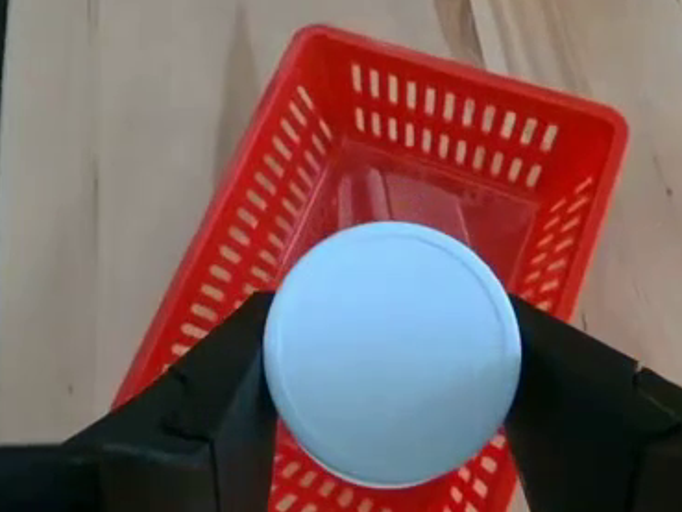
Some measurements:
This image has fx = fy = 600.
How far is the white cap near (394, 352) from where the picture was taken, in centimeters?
8.2 centimeters
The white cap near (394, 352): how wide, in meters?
0.035 meters
